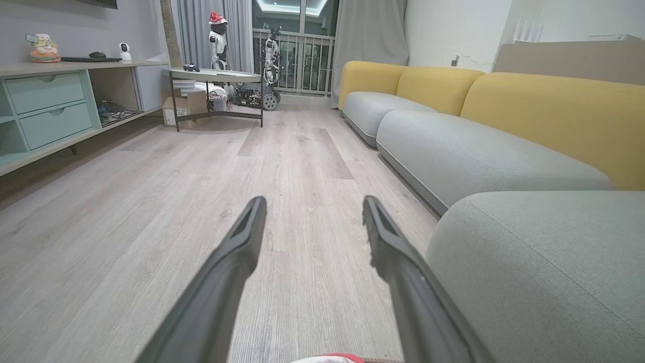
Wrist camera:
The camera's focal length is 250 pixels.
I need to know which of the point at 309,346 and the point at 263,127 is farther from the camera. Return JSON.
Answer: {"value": "point at 263,127"}
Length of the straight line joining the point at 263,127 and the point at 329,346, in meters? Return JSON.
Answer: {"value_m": 2.079}
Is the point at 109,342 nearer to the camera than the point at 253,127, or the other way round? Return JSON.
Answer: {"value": "point at 109,342"}
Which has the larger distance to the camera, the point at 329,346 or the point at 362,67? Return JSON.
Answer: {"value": "point at 362,67"}
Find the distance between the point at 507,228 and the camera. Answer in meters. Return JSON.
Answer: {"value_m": 0.496}
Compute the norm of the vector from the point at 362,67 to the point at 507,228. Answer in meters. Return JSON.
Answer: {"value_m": 2.711}
